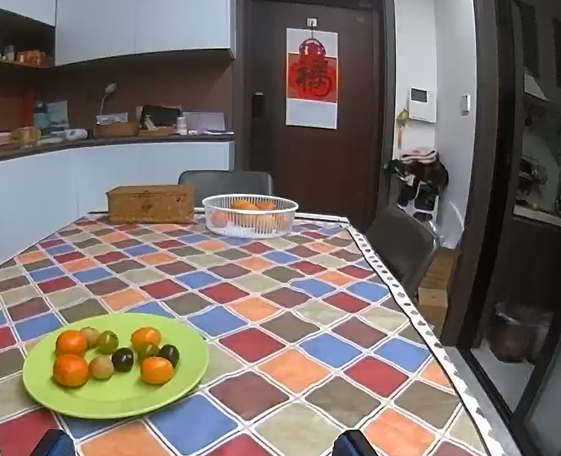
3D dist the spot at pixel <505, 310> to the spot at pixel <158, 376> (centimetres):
211.5
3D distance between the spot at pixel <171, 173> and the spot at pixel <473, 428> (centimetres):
201.0
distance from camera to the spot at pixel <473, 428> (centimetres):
35.9
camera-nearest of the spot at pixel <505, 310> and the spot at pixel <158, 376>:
spot at pixel <158, 376>
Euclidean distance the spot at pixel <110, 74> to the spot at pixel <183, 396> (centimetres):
235.9
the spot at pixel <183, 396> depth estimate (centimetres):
37.6
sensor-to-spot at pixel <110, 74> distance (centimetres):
220.3
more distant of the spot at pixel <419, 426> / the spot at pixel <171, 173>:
spot at pixel <171, 173>
